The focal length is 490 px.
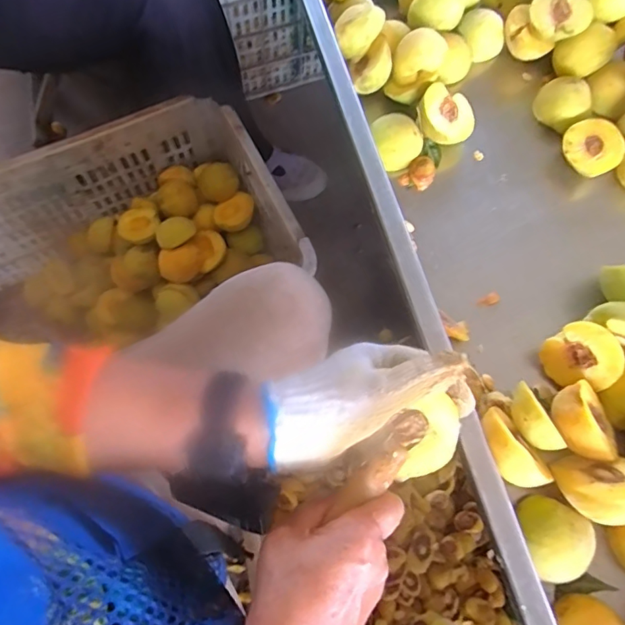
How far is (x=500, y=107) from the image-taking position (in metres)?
0.558

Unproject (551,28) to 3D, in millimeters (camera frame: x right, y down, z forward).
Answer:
(254, -303, 522)

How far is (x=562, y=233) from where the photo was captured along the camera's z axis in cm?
51.0

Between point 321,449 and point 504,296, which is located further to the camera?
point 504,296

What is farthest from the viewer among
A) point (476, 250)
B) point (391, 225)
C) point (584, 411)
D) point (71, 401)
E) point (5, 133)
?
point (5, 133)

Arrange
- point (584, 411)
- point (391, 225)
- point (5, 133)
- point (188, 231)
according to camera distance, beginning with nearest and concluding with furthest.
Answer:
point (584, 411) < point (391, 225) < point (188, 231) < point (5, 133)

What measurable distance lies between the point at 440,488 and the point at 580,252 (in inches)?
13.74

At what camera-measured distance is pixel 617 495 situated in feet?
1.184

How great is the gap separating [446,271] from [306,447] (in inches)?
10.74

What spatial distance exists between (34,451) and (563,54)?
0.635 metres

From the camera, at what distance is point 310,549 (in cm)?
26.7

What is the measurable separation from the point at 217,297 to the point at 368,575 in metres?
0.266

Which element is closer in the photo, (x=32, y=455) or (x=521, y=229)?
(x=32, y=455)

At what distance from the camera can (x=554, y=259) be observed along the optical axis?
49.4 cm

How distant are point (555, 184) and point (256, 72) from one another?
70.9 centimetres

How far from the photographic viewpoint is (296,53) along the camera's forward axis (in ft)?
3.286

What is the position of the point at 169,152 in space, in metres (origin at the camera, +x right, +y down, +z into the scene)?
(-0.232, -0.258, 0.790)

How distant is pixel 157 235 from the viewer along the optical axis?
720mm

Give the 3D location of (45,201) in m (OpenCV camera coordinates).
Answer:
(-0.410, -0.170, 0.751)

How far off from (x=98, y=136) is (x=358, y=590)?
679 millimetres

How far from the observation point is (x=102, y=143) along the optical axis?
71.2cm

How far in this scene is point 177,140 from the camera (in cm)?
77.4
